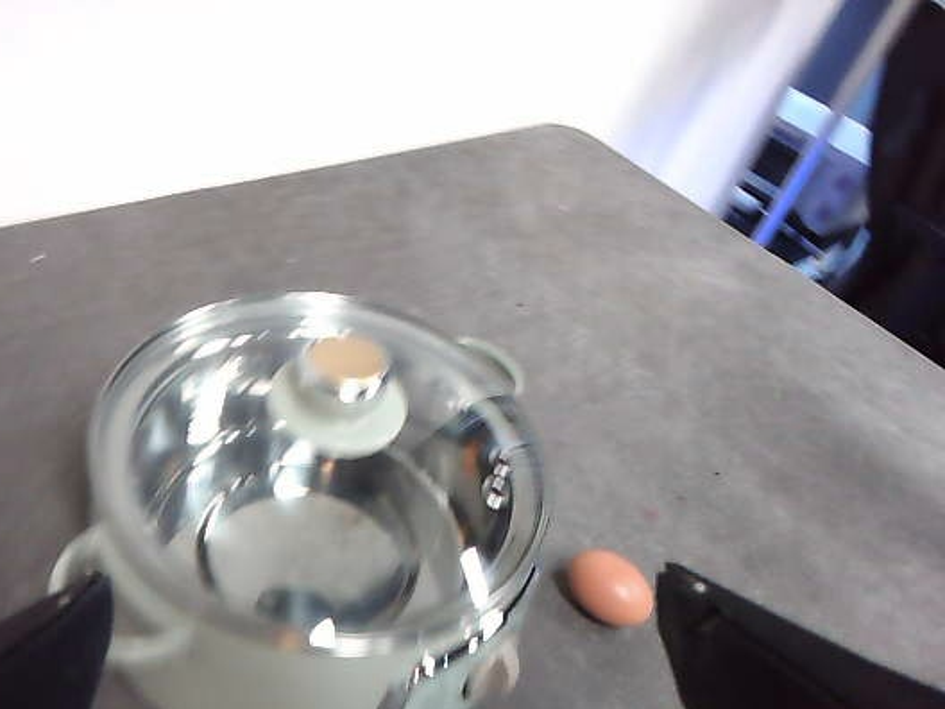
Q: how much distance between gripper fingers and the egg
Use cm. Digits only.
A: 43.3
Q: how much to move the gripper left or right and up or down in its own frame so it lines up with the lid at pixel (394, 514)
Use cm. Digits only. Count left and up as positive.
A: (-0.6, -17.1)
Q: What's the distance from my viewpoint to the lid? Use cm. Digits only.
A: 54.2
